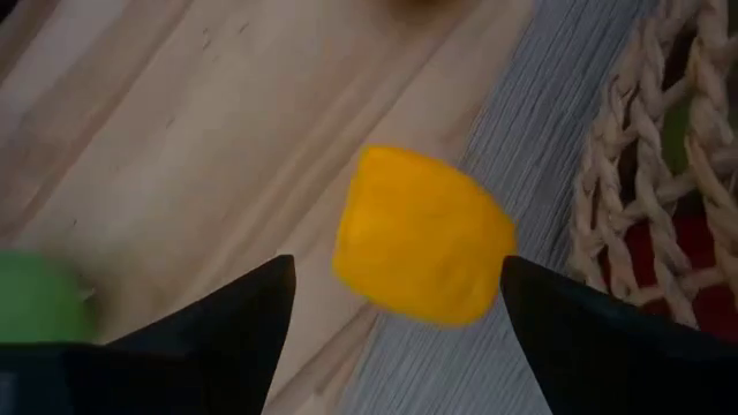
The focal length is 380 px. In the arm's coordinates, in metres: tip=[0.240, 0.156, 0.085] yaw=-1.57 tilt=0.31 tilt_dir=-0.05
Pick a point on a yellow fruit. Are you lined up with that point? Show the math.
Yellow fruit: pixel (421, 235)
Going straight down, the gripper lands at: (403, 268)
Error right in the image ≈ 0.006 m
Error up in the image ≈ 0.010 m
Image right, in the arm's axes = (cos(yaw), sin(yaw)) = (cos(-1.57), sin(-1.57)) = (0.001, -1.000)
Image up, in the arm's axes = (-sin(yaw), cos(yaw)) = (1.000, 0.001)
Move = error right × image right + error up × image up = 0.006 × (0.001, -1.000) + 0.010 × (1.000, 0.001) = (0.010, -0.006) m
Goal = tip + move = (0.240, 0.156) + (0.010, -0.006) = (0.250, 0.150) m
Distance to move = √(0.010² + (-0.006)²) = 0.012 m
Lined up (within 0.02 m)? 0.012 < 0.02, so yes
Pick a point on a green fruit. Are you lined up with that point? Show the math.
Green fruit: pixel (34, 301)
Going straight down, the gripper lands at: (403, 268)
Error right in the image ≈ -0.164 m
Error up in the image ≈ -0.024 m
Image right, in the arm's axes = (cos(yaw), sin(yaw)) = (cos(-1.57), sin(-1.57)) = (0.001, -1.000)
Image up, in the arm's axes = (-sin(yaw), cos(yaw)) = (1.000, 0.001)
Move = error right × image right + error up × image up = -0.164 × (0.001, -1.000) + (-0.024) × (1.000, 0.001) = (-0.024, 0.164) m
Goal = tip + move = (0.240, 0.156) + (-0.024, 0.164) = (0.216, 0.320) m
Distance to move = √((-0.024)² + 0.164²) = 0.166 m
Lined up (within 0.02 m)? 0.166 ≥ 0.02, so no
